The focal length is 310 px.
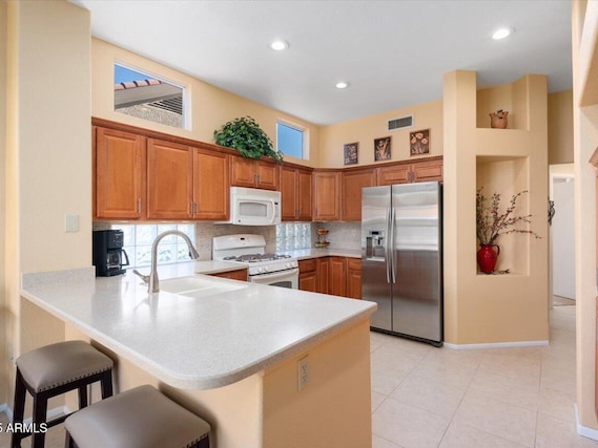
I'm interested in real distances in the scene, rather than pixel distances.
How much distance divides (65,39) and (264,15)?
55.2 inches

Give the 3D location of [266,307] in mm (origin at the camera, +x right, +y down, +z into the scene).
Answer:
(-155, 405, 1522)

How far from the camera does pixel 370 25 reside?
2547 millimetres

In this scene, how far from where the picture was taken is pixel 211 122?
3.72m

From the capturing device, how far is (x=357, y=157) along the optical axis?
4843mm

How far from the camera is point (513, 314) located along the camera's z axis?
3275 mm

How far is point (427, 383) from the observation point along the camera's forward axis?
258 centimetres

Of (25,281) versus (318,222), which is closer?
(25,281)

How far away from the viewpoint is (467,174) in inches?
128

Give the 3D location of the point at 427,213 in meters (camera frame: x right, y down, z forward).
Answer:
(1.40, -0.11, 3.37)

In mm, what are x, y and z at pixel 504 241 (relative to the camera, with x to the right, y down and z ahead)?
(2361, 205, 3523)

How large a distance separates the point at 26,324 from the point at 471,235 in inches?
151

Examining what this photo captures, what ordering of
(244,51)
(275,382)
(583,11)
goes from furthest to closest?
(244,51)
(583,11)
(275,382)

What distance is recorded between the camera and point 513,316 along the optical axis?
3.28m

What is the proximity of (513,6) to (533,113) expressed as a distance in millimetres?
1442

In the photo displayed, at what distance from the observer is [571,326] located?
3.85m

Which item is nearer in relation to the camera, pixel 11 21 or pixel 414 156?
pixel 11 21

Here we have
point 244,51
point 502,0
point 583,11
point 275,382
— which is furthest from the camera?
point 244,51

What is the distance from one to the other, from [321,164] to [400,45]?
2603 millimetres

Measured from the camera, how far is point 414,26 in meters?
2.55

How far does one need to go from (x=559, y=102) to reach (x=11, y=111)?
209 inches

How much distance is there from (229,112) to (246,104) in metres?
0.33

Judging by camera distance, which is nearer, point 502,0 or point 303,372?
point 303,372
